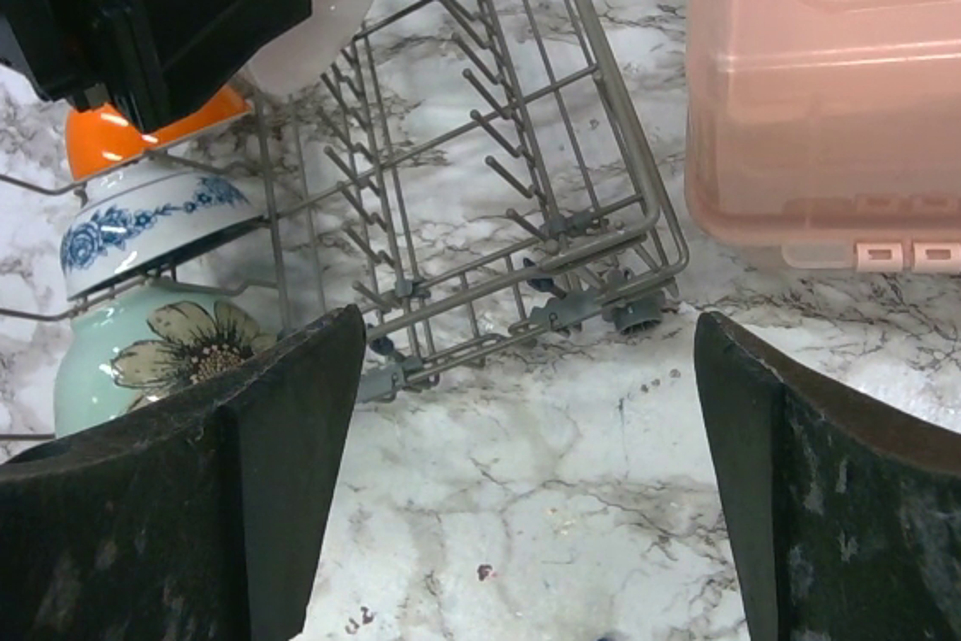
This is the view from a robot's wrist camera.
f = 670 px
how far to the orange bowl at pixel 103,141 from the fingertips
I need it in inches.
14.5 inches
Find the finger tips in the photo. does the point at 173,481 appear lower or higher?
lower
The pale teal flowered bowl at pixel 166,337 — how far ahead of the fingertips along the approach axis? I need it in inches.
4.0 inches
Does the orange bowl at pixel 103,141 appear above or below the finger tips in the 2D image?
above
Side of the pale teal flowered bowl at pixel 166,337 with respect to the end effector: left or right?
left
